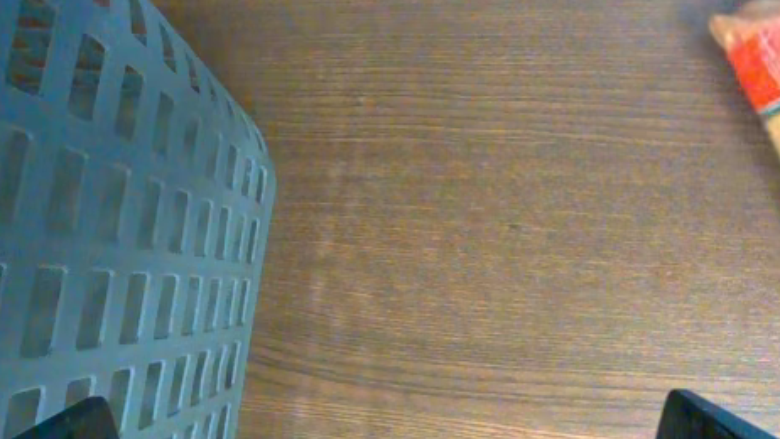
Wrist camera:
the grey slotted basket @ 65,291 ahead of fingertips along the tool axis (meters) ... 0.07
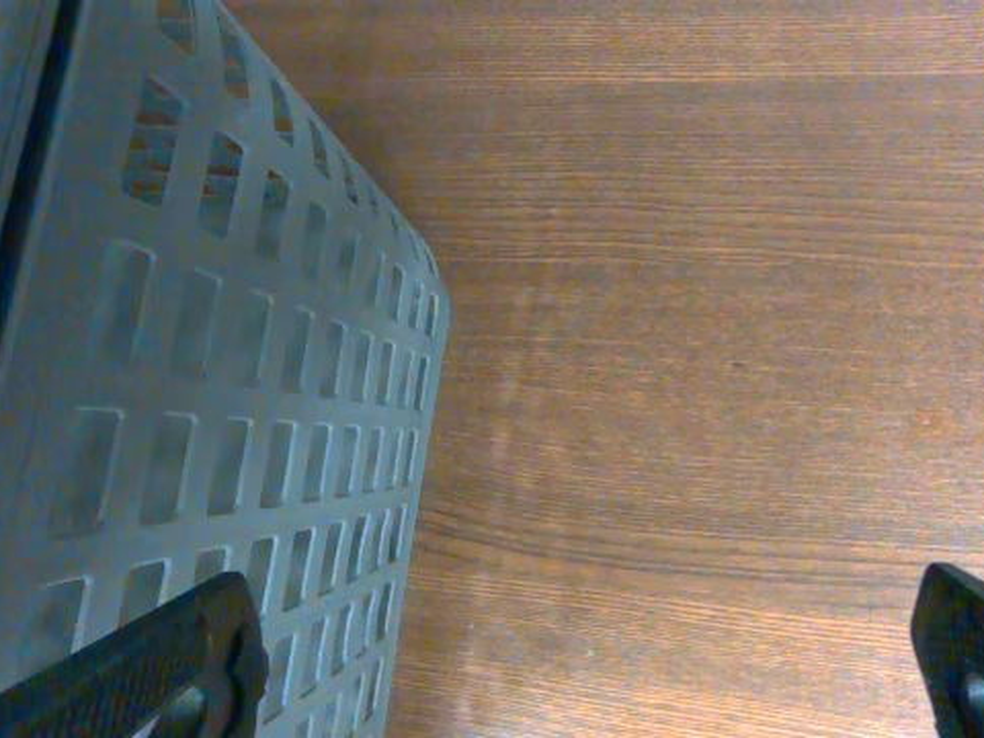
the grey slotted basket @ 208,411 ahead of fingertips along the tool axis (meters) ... 0.08
